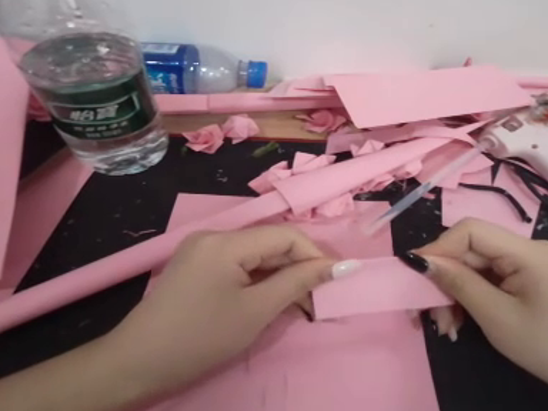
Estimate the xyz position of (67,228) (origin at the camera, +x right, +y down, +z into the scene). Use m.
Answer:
(-0.133, 0.016, 0.329)

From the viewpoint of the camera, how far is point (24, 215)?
33.6 centimetres

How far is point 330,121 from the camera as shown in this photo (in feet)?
1.190

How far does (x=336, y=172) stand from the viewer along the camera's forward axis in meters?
0.312

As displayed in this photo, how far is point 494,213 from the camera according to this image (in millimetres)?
319

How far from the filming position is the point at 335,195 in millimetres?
308

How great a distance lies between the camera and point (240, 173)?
350 millimetres

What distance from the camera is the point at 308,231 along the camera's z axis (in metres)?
0.319

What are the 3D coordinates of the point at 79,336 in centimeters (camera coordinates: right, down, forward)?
(-10.4, 9.0, 29.4)

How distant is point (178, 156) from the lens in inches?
14.11

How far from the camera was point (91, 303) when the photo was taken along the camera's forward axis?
0.292m

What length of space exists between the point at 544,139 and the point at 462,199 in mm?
95

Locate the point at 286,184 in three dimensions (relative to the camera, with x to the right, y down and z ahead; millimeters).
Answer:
(9, -19, 306)
